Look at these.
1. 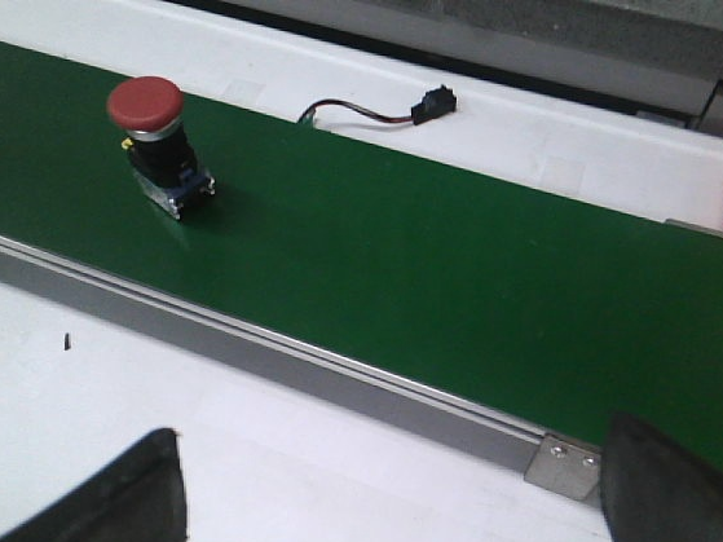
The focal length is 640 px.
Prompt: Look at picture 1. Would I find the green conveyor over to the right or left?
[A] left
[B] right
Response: B

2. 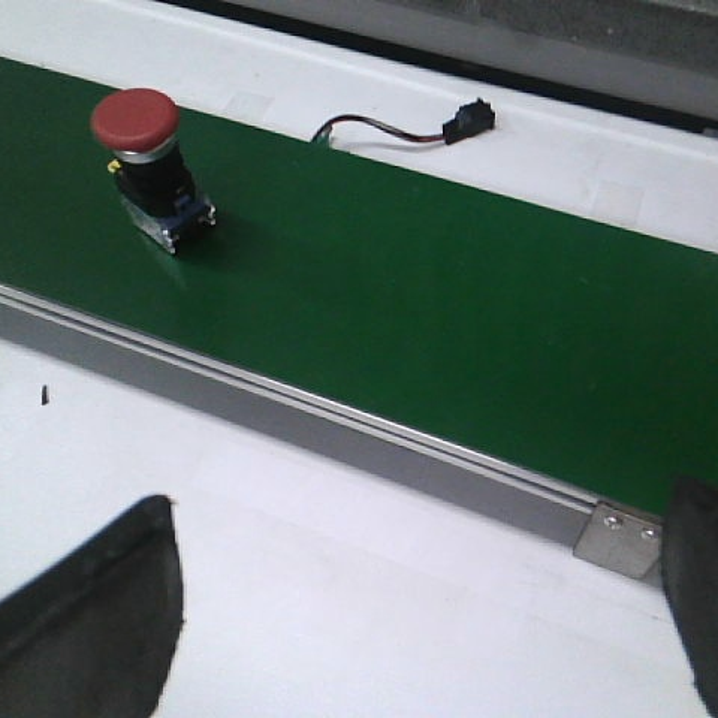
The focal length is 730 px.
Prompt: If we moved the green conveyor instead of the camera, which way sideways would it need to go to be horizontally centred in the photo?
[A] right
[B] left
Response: B

